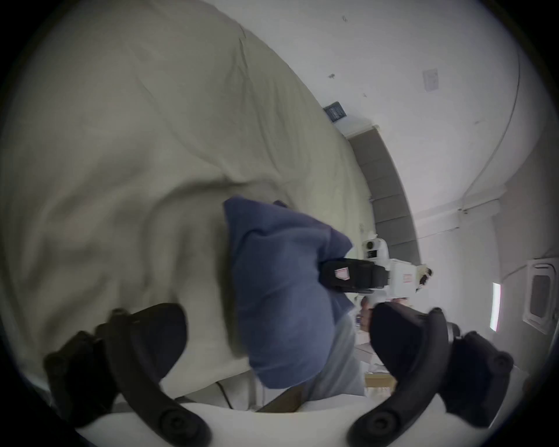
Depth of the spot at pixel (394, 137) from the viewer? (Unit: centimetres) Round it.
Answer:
About 116 centimetres.
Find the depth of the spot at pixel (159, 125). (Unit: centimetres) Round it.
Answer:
About 10 centimetres.
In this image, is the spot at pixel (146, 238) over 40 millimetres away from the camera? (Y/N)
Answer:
Y.
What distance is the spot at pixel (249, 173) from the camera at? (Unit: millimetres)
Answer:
About 195 millimetres.
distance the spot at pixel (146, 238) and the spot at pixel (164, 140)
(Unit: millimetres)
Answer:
About 84 millimetres.
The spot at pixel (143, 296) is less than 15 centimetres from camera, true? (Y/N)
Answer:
Y.
